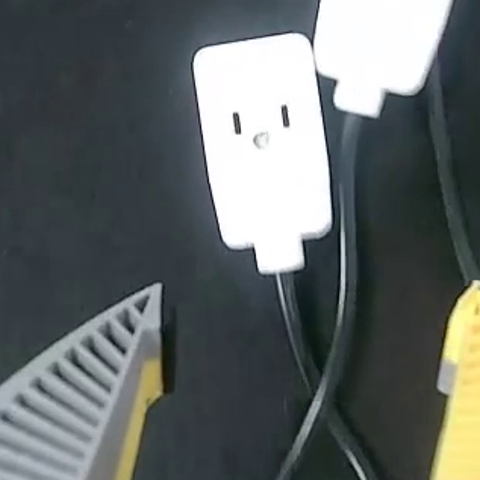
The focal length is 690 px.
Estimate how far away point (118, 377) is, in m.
0.105
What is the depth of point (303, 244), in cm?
18.8
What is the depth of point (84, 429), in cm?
9.4
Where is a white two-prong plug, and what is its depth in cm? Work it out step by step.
Location: (258, 97)
Opposite edges: (250, 40), (283, 271)
Apparent size = √((283 - 250)² + (271 - 40)²) = 233 px
True size ≈ 5.8 cm
Distance from the camera = focal length × true size / apparent size = 690 × 5.8 / 233 = 17.2 cm
